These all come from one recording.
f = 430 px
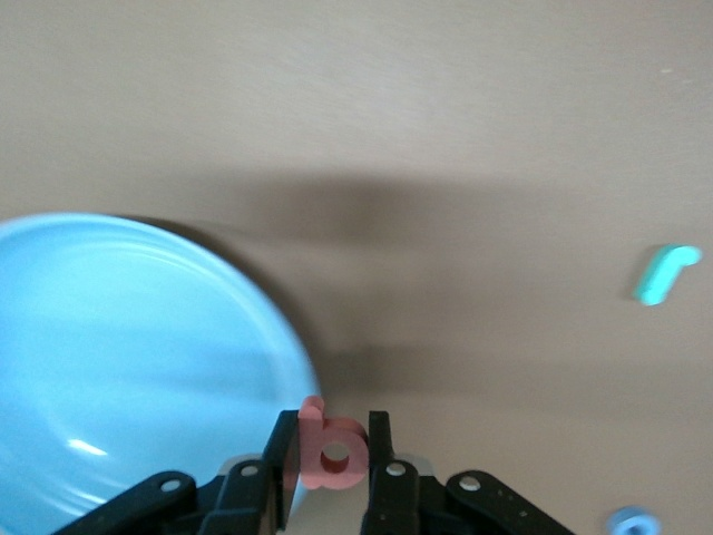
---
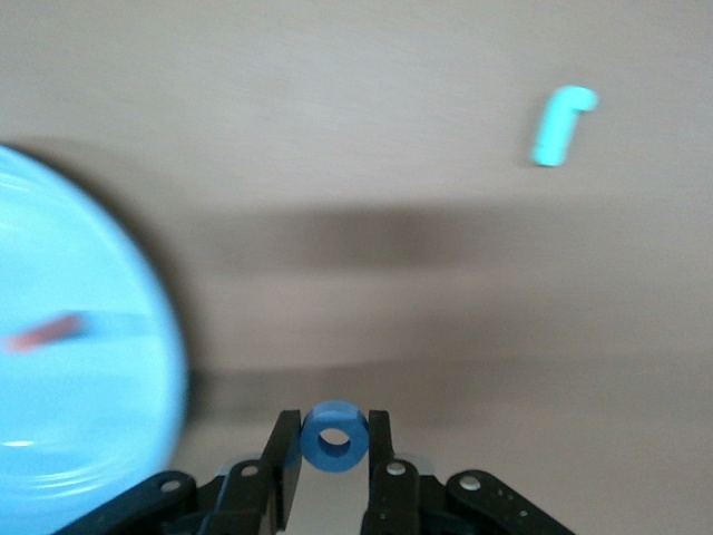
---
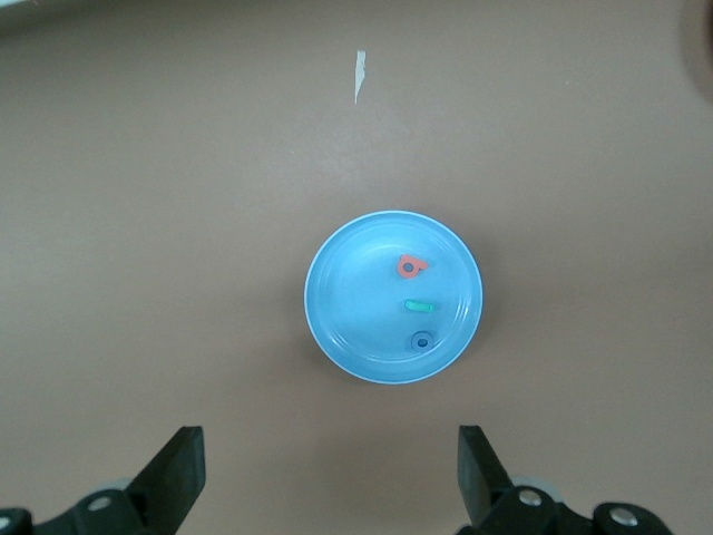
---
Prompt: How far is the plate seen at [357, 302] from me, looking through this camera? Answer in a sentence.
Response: The plate seen at [357, 302] has a depth from the camera of 50.1cm.

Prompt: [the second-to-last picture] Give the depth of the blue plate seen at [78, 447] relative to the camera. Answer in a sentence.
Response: Measured from the camera, the blue plate seen at [78, 447] is 22.0cm away.

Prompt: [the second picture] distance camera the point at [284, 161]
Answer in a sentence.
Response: The image puts the point at [284, 161] at a depth of 19.3cm.

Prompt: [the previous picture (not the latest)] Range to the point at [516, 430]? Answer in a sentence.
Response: The z-distance from the camera to the point at [516, 430] is 22.2cm.

